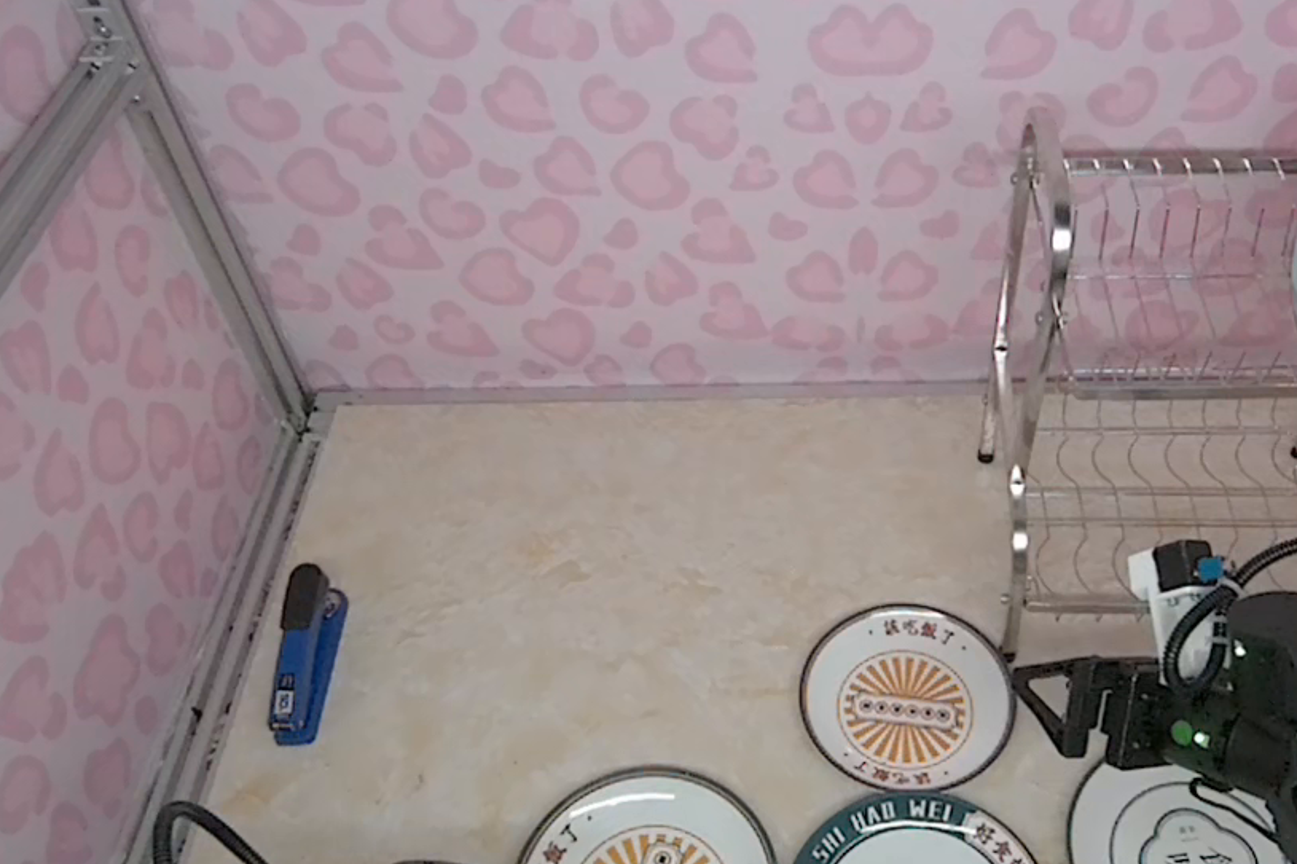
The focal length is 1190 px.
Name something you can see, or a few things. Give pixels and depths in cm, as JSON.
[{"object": "small orange sunburst plate", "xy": [913, 697], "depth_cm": 99.8}]
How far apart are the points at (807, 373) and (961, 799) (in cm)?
50.4
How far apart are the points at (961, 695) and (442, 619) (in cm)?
46.2
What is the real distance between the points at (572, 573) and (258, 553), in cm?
32.5
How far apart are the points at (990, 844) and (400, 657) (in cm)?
52.7
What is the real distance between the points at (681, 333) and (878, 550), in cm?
31.1
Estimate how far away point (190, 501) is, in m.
1.09
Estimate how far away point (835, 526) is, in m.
1.12
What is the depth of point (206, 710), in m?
1.04
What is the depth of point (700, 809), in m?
0.92
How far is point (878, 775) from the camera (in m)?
0.95
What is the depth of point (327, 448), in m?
1.20
